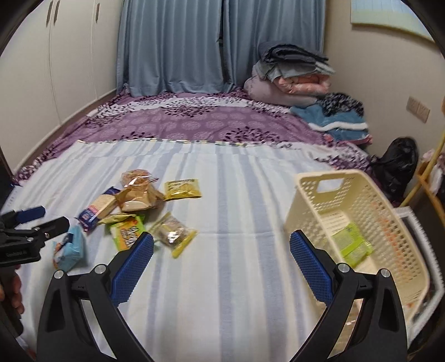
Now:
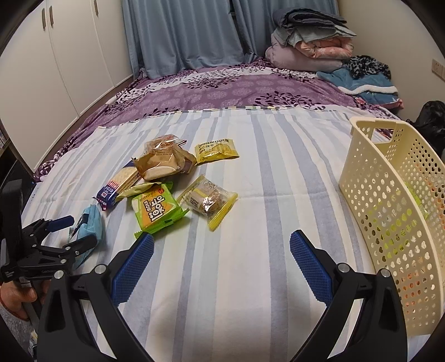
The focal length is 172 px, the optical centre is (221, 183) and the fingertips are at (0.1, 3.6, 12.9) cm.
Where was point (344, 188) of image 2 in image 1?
[287, 229]
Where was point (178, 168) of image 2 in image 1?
[150, 205]
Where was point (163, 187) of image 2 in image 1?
[137, 219]
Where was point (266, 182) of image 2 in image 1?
[221, 221]
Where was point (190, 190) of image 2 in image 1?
[159, 224]
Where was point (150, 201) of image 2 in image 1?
[126, 230]
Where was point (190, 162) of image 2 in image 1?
[160, 199]
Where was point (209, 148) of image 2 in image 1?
[177, 187]
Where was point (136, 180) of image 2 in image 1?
[113, 208]
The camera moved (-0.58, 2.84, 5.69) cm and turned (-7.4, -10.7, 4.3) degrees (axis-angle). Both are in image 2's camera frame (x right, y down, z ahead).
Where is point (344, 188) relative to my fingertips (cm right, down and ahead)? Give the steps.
In image 1: (287, 229)
Lens distortion: too large to triangulate
Depth ≈ 20.0 cm
Right of the camera ≈ 17.5 cm
Down from the camera ≈ 0.7 cm
From the fingertips = (right, down, depth) - fingertips = (17.5, 0.7, 20.0) - (0.1, 3.6, 12.9) = (17.4, -2.9, 7.1) cm
Between the fingers? no
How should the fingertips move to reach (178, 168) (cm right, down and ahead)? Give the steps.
In image 1: (150, 205)
Lens distortion: too large to triangulate
Depth ≈ 23.2 cm
Right of the camera ≈ -6.0 cm
Down from the camera ≈ -2.1 cm
From the fingertips = (right, down, depth) - fingertips = (-6.0, -2.1, 23.2) - (0.1, 3.6, 12.9) = (-6.1, -5.7, 10.3) cm
Between the fingers? no
